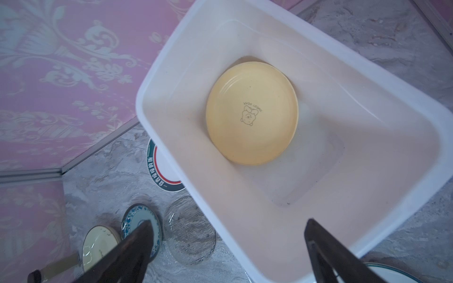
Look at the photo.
In this photo, with respect to the white blue-rimmed plate at (164, 176), does the white plastic bin at (364, 110) appear left or right? Return JSON.

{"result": "right"}

left or right: which way does the white blue-rimmed plate at (164, 176) go to reach the yellow scalloped plate at (252, 109)? Return JSON.

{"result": "right"}

The white plastic bin at (364, 110) is fixed in place. Closer to the camera or farther from it: which way does the yellow scalloped plate at (252, 109) have to go to reach it? Return JSON.

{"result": "closer"}

Is the white blue-rimmed plate at (164, 176) positioned nearer to the camera than the white plastic bin at (364, 110), or farther away from it? Answer with closer or farther. Return JSON.

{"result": "farther"}

In the image, to move the yellow scalloped plate at (252, 109) to the white blue-rimmed plate at (164, 176), is the direction down or up? Return JSON.

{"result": "down"}

